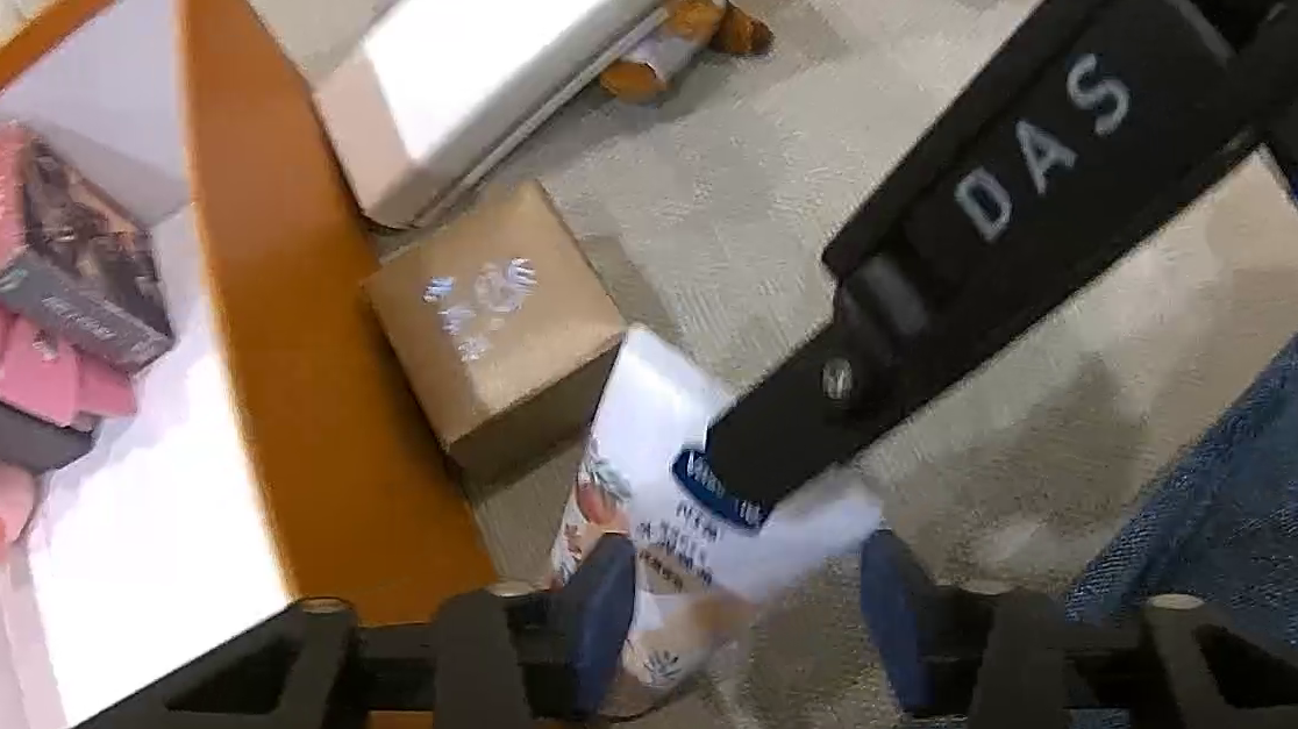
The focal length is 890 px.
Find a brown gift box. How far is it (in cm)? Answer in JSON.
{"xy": [494, 327], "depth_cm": 22.5}
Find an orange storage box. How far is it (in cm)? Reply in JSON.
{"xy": [285, 315], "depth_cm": 17.5}
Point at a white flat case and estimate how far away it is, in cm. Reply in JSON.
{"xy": [541, 13], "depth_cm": 25.1}
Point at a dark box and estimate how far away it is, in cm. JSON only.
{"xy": [70, 257], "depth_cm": 21.2}
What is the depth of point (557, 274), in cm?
23.2
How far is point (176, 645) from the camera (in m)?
0.23
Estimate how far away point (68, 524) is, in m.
0.25
